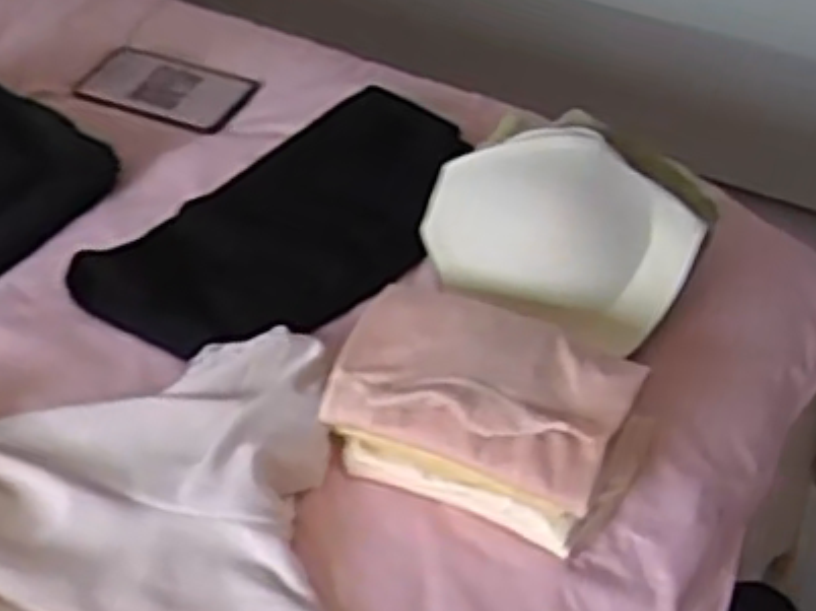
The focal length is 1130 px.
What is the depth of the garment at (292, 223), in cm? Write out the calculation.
Endpoints: (118, 328), (460, 131)
Physical size ≈ 30.7 cm
Size in pixels = sqrt((460 - 118)^2 + (328 - 131)^2) = 395 px
Distance = focal length * physical size / size in pixels = 1130 * 30.7 / 395 = 87.8 cm
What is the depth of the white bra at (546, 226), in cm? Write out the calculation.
Endpoints: (439, 172), (687, 277)
Physical size ≈ 19.6 cm
Size in pixels = sqrt((687 - 439)^2 + (277 - 172)^2) = 269 px
Distance = focal length * physical size / size in pixels = 1130 * 19.6 / 269 = 82.3 cm
